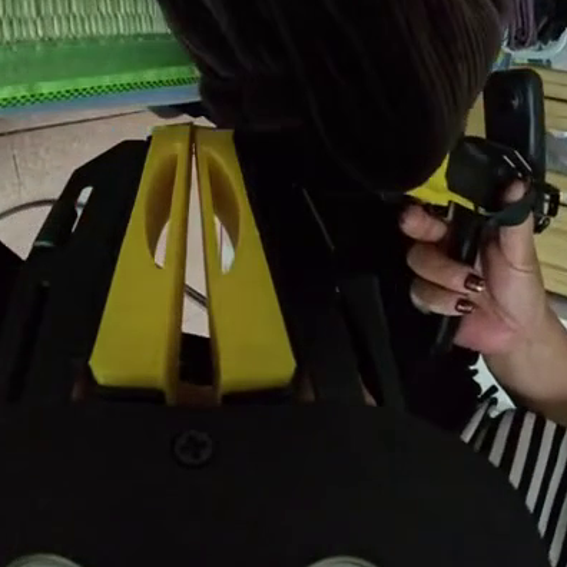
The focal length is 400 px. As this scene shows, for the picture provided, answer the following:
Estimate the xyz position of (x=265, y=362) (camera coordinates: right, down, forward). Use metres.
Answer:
(-0.003, 0.014, 0.073)

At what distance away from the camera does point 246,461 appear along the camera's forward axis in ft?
0.187

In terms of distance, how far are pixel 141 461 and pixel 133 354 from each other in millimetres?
21

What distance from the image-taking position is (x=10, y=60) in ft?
0.335

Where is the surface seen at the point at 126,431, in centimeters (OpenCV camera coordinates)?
(-2.1, 2.3, 5.6)

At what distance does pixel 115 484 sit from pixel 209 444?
0.014 meters

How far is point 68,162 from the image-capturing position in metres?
0.754

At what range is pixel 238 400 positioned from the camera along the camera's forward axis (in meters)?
0.071

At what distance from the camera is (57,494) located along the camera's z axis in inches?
1.89

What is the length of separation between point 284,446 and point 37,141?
84.4cm

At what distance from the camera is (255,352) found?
7.4 centimetres

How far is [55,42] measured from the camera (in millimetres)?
112

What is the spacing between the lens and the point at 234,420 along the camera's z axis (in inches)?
2.37

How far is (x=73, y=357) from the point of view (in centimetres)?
6.6

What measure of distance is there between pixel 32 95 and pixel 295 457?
14.3 centimetres

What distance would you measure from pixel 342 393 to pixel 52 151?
855 mm

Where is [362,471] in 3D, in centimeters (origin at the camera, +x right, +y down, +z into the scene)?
(1.2, 2.8, 5.9)
